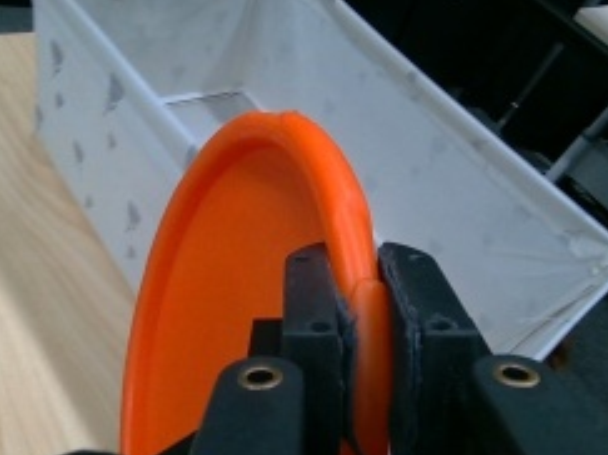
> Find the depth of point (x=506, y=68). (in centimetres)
Around 219.5 cm.
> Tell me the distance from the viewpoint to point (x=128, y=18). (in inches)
Around 21.1 in.
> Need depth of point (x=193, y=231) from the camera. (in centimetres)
Around 23.3 cm.
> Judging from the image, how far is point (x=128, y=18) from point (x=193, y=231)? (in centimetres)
Around 38.6 cm.
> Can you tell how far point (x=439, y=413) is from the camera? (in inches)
Around 3.0 in.
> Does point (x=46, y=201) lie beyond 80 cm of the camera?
Nope.
